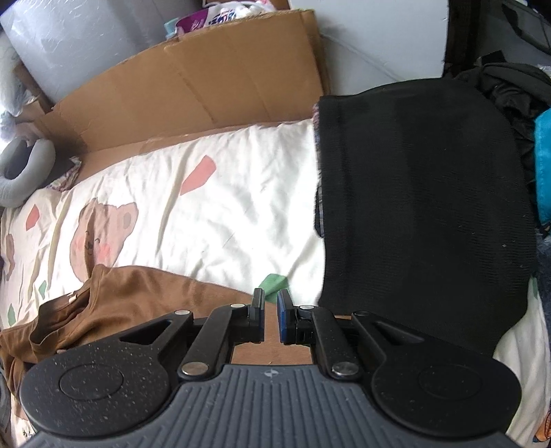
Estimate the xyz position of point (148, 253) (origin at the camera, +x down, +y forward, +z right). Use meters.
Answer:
(0.029, 0.368, -0.195)

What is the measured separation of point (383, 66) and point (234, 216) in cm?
33.1

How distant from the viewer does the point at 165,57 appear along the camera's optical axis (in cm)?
34.8

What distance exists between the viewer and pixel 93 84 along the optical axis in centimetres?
42.0

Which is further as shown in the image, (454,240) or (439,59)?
(439,59)

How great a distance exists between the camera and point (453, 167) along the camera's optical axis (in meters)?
0.20

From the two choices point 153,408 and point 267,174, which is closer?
point 153,408

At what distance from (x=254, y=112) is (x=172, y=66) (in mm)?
179

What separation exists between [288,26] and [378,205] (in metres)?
0.26

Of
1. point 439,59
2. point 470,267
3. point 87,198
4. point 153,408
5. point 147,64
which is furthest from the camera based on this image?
point 87,198

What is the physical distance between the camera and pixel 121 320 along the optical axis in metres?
0.32

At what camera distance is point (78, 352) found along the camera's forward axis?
50 mm

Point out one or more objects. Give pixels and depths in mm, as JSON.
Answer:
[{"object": "black knit garment", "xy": [423, 206], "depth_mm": 199}]

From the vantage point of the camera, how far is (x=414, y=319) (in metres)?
0.20

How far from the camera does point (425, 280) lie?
196 mm

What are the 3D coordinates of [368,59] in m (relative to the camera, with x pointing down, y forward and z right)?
(-0.269, 0.309, 0.147)

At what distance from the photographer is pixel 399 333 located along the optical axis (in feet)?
0.24

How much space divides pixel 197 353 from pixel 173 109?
531mm
